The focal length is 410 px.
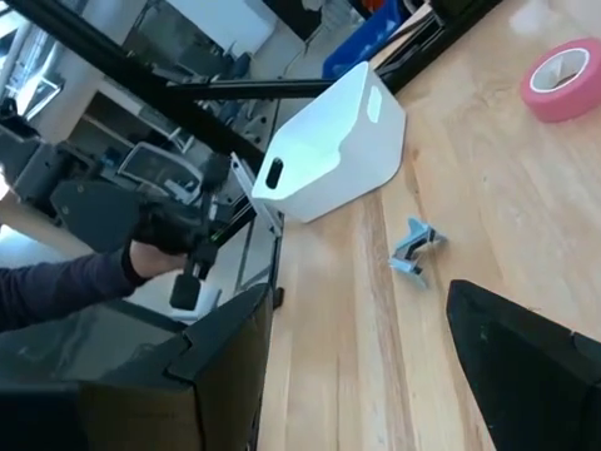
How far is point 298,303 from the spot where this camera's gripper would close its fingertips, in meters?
0.37

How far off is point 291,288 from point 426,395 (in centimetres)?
24.8

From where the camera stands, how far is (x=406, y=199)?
1.357 feet

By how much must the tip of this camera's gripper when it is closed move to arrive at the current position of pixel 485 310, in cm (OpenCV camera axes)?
(2.3, -0.2, -2.5)

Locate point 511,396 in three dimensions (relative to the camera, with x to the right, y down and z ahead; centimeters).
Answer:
(4.0, 3.3, 7.5)

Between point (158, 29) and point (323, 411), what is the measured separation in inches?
189.33

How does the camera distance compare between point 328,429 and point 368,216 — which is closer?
point 328,429

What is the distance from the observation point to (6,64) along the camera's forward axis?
3.80 metres

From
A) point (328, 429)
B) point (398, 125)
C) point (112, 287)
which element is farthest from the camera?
point (398, 125)

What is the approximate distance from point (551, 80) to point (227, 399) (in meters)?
0.35

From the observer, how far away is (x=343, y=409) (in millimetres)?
330

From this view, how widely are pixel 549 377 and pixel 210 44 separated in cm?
492.6

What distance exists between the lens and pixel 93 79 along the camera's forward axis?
403.9cm

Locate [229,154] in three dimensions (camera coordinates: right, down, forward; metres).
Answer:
(-0.110, -0.110, 0.638)

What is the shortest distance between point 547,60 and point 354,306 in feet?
0.88

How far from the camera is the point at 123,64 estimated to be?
1.795ft

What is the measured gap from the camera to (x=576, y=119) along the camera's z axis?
29.8cm

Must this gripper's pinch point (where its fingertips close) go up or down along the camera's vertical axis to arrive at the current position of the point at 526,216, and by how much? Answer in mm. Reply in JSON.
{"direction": "up", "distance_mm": 26}

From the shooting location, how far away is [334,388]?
13.76 inches

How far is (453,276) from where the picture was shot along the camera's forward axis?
31.2 cm

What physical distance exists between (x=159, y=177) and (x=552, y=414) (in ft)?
11.91

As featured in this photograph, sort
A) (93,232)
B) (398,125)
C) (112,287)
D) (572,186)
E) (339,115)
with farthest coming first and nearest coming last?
(339,115)
(398,125)
(112,287)
(93,232)
(572,186)

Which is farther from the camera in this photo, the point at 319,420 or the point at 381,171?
the point at 381,171

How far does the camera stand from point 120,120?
4163 mm

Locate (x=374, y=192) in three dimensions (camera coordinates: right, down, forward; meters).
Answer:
(0.087, -0.038, 0.466)

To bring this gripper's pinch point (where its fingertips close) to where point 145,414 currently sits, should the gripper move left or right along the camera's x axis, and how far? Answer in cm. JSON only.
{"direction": "left", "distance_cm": 3.3}

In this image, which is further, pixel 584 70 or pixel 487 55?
pixel 487 55
